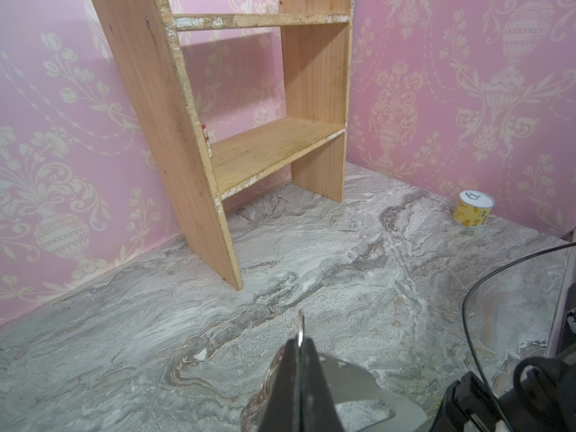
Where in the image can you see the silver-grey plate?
(355,382)

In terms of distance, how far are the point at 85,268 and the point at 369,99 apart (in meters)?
0.94

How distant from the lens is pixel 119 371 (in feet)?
1.36

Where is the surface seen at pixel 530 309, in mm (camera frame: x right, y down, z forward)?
(441, 158, 418)

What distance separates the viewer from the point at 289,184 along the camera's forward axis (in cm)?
83.6

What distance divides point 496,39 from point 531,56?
0.278 feet

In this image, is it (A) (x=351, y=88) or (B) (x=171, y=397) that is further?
(A) (x=351, y=88)

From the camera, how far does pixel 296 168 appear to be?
2.595 feet

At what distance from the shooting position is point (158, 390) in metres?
0.38

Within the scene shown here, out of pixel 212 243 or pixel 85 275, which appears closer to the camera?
pixel 212 243

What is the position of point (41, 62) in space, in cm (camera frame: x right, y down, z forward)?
(-40.5, -23.7, 41.8)

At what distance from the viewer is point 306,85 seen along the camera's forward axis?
62.2 cm

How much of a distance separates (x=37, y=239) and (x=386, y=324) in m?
0.69

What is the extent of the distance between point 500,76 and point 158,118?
76.1 centimetres

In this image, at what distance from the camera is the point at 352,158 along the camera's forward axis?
3.309 ft

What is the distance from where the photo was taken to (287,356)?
8.2cm

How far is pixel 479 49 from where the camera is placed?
568mm

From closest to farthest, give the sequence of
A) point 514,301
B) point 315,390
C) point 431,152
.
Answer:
point 315,390
point 514,301
point 431,152
